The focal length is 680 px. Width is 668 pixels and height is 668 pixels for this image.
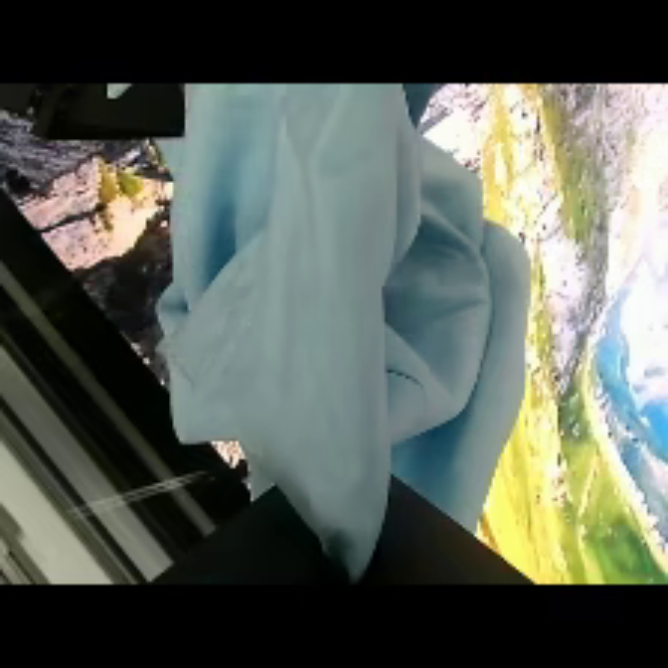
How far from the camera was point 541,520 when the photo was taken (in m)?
0.525

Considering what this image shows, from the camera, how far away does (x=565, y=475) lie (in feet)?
1.722

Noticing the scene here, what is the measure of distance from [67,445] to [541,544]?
1.265 feet

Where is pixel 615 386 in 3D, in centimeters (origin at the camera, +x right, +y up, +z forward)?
(24.6, -1.1, 52.3)

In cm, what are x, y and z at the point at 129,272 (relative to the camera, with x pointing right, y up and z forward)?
(-13.6, 8.2, 57.0)

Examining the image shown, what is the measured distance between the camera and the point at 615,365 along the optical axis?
0.524 metres

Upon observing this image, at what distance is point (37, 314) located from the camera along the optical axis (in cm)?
57.7

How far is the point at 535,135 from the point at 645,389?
21.6 cm

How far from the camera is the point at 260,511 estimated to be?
0.432ft

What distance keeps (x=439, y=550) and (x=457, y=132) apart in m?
0.504

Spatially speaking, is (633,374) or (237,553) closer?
(237,553)

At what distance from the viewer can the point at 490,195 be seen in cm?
54.8

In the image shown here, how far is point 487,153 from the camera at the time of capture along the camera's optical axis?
1.806ft

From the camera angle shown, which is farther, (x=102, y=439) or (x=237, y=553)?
(x=102, y=439)

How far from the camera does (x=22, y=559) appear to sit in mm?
555

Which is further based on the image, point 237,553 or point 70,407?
point 70,407

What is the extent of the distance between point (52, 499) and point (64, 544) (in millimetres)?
38

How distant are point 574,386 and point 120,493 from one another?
0.370m

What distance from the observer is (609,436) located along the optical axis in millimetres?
521

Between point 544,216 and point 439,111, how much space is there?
120mm

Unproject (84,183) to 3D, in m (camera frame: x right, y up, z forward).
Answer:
(-0.178, 0.161, 0.585)
